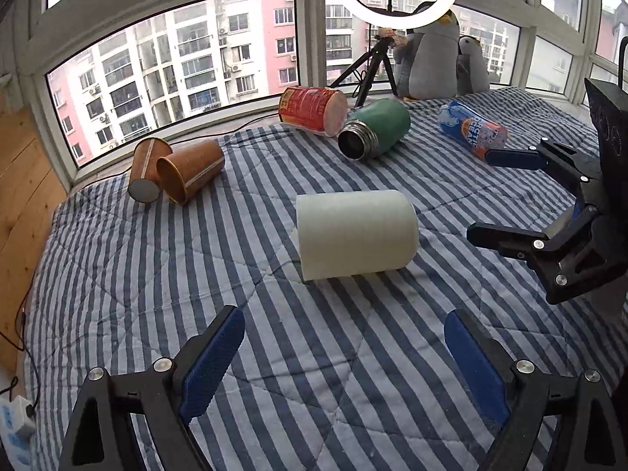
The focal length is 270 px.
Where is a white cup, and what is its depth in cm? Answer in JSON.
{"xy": [357, 234], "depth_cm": 20.7}
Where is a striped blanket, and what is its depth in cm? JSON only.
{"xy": [300, 371], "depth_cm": 18.3}
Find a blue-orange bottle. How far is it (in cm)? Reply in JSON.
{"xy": [471, 130], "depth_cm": 39.9}
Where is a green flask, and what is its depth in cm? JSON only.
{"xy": [374, 130], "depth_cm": 35.5}
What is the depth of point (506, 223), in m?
0.30
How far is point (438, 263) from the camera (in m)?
0.26
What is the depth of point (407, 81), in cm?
60.9
